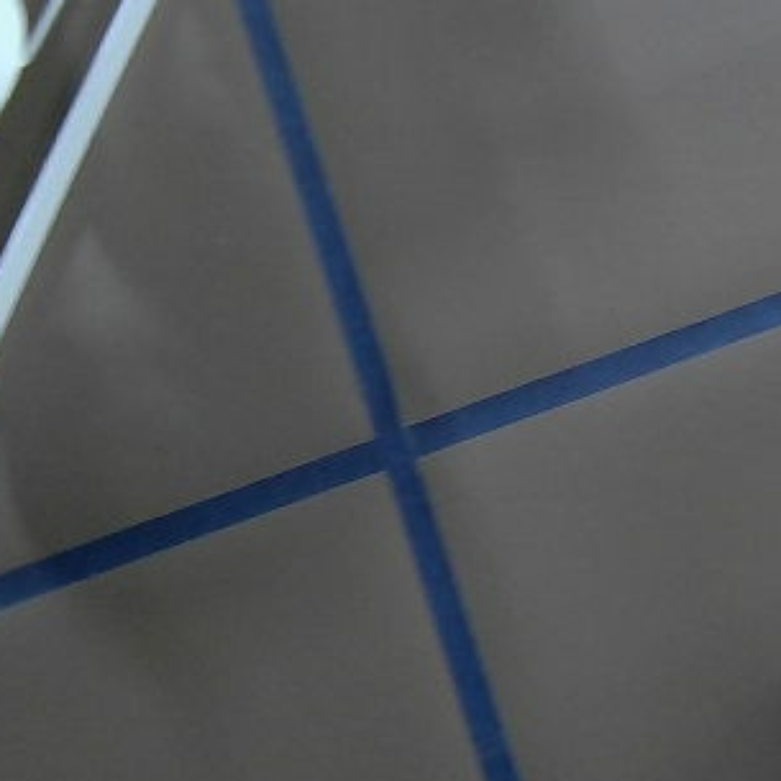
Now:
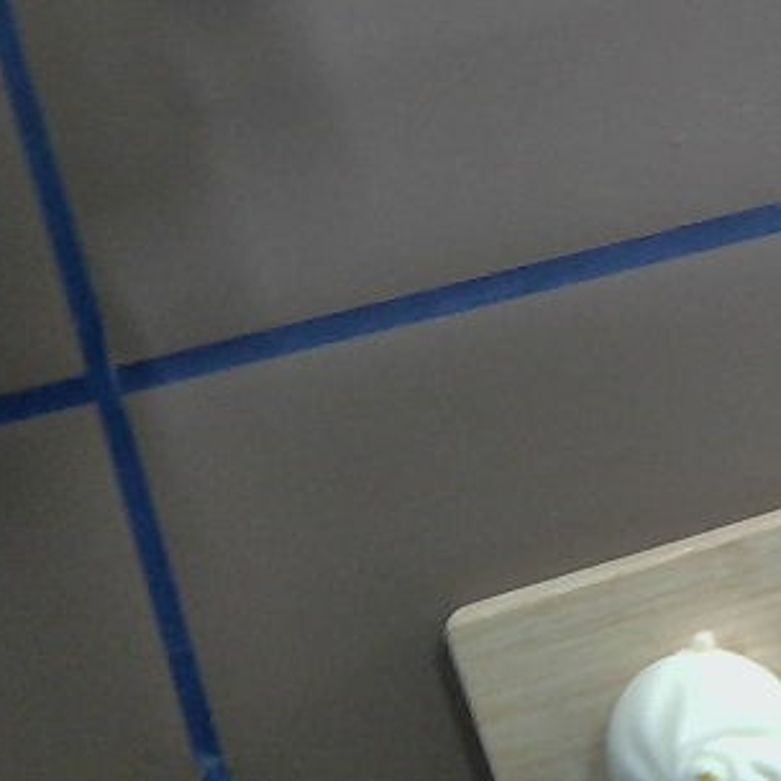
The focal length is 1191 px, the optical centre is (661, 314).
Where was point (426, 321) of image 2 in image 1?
[744, 340]
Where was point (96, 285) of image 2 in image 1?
[382, 338]
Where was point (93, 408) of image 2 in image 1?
[384, 477]
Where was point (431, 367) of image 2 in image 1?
[755, 388]
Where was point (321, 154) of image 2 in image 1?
[617, 179]
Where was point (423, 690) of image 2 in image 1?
out of view
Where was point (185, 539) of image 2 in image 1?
[500, 607]
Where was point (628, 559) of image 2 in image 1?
out of view
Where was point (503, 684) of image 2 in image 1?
out of view
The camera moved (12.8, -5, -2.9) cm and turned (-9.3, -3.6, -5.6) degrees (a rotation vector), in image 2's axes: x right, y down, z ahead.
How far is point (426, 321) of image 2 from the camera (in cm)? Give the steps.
Match in image 1: (744, 340)
Lens distortion: small
Without the rotation = (744, 340) rotated by (9.3, 3.6, 5.6) degrees = (827, 157)
Shift in x = 827 - 426 = 401 px
Pixels from centre = 827 - 661 = 166 px
Depth = (focal length * move right - pixels from centre * move ahead) / shift = (1191 * 12.8 - 166 * (-2.9)) / 401 = (15244.8 - (-481.4)) / 401 = 15726.2 / 401 = 39.2 cm
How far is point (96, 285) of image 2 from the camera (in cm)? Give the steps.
Match in image 1: (382, 338)
Lens distortion: small
Without the rotation = (382, 338) rotated by (9.3, 3.6, 5.6) degrees = (466, 121)
Shift in x = 466 - 96 = 370 px
Pixels from centre = 466 - 661 = -195 px
Depth = (focal length * move right - pixels from centre * move ahead) / shift = (1191 * 12.8 - (-195) * (-2.9)) / 370 = (15244.8 - 565.5) / 370 = 14679.3 / 370 = 39.7 cm
